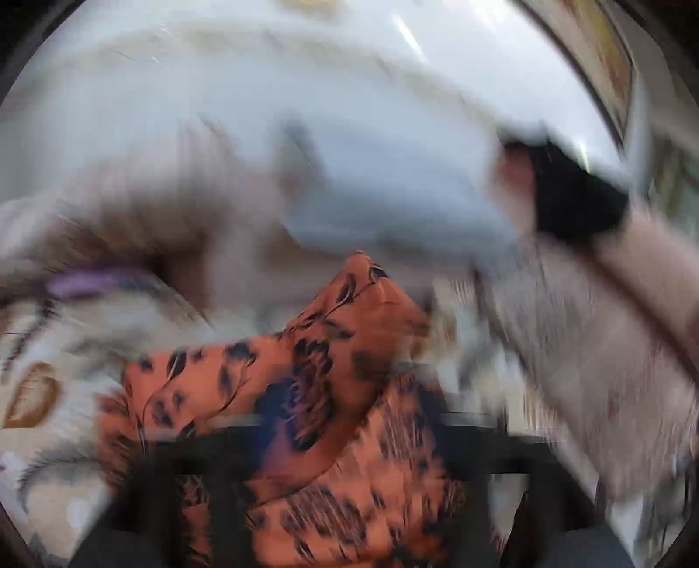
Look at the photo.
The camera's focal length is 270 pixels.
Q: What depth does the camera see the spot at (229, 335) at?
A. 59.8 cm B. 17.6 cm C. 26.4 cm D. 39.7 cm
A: D.
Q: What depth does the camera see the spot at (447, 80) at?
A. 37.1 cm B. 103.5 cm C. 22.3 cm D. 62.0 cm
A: D.
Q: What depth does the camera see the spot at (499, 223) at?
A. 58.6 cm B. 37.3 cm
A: A.
